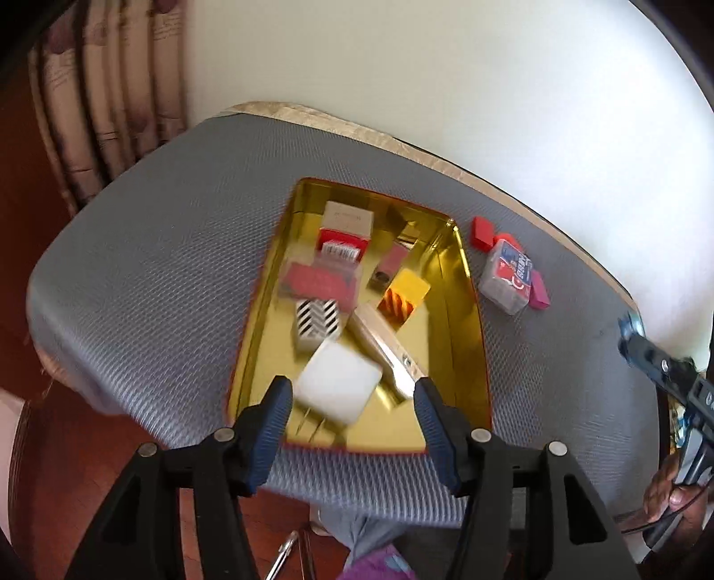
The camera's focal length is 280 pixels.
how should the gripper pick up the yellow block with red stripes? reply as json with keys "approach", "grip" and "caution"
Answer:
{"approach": "from above", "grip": "pinch two opposite sides gently", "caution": "avoid bumping the items packed around it"}
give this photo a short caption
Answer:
gripper over a tray of small items
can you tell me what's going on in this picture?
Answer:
a pair of black gripper fingers reaches over a shiny open container of small boxes and blocks on a grey surface, with a few more items lying to the right.
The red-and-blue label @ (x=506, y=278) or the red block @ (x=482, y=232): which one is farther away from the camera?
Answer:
The red block
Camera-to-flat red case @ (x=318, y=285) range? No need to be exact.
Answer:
232 millimeters
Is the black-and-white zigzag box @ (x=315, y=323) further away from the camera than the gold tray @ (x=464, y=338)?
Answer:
No
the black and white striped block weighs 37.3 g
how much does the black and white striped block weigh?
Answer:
37.3 g
